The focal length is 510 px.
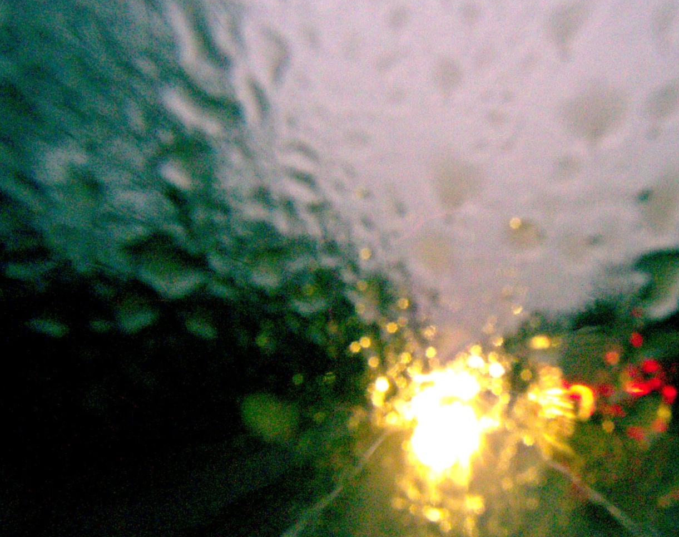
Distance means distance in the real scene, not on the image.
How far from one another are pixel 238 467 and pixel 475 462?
5.15m

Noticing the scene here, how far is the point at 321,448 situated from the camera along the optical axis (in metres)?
12.6

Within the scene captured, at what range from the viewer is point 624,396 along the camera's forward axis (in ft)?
28.8

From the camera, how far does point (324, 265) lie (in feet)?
165

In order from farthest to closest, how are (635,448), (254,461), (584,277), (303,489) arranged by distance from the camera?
1. (584,277)
2. (254,461)
3. (635,448)
4. (303,489)

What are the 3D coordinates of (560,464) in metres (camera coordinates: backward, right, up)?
(-7.97, 3.82, -3.37)

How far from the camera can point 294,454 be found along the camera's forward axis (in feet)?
39.4

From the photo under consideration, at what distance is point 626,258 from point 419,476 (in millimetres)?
38560

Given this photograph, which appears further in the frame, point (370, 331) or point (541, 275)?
point (370, 331)

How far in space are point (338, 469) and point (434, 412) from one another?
14189 mm

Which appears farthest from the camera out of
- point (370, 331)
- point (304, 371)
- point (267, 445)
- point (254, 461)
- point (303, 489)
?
point (370, 331)

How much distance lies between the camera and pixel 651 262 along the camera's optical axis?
35.8m

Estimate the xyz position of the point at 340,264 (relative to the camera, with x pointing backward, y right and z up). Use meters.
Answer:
(-48.63, 0.14, 0.41)

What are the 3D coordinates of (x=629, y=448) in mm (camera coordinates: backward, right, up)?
(-8486, 5490, -3324)

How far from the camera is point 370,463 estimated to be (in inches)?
364

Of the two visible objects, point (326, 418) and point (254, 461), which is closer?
point (254, 461)

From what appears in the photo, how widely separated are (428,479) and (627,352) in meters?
4.92

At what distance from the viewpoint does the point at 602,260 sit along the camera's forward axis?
131 ft

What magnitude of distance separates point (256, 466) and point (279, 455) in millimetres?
1441

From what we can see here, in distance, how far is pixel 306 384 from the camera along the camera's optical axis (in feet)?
117

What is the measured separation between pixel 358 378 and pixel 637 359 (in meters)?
45.3

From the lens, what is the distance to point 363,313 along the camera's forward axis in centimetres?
5041

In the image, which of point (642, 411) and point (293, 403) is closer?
point (642, 411)
